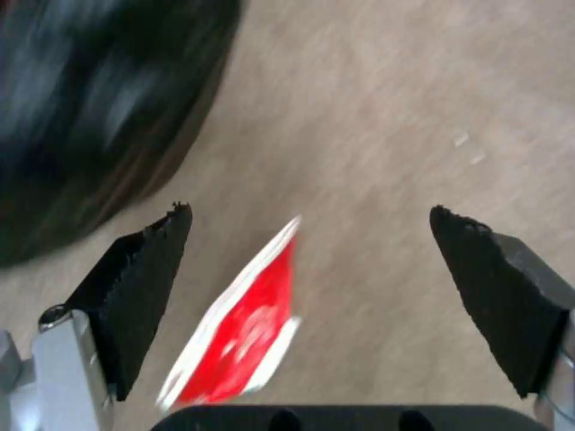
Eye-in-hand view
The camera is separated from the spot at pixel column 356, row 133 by 16.8 in.
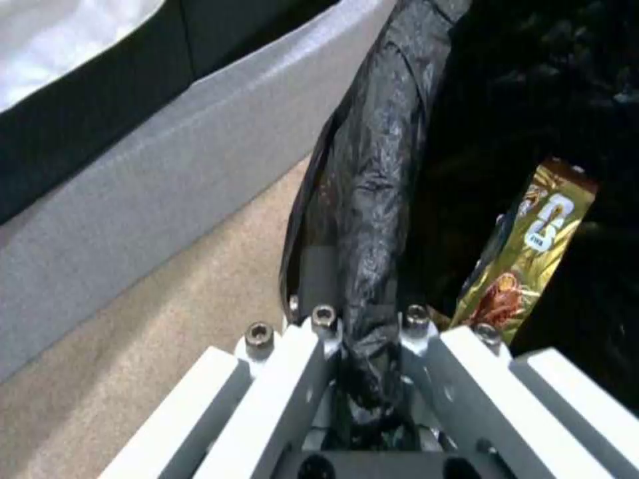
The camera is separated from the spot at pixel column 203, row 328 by 18.9 in.
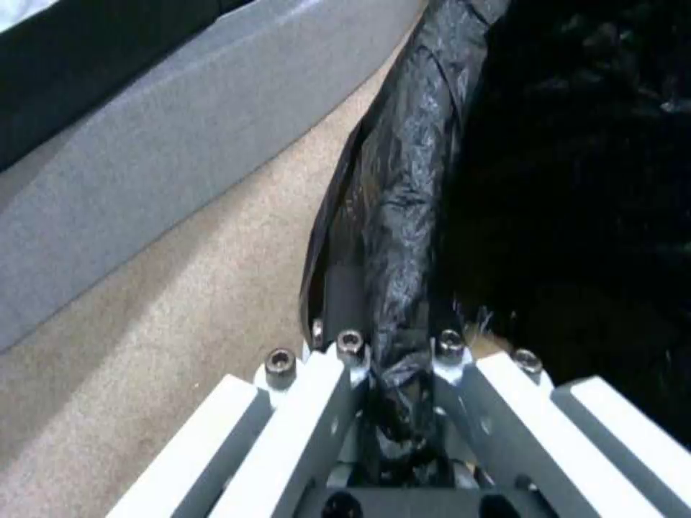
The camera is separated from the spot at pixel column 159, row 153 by 17.5 in.
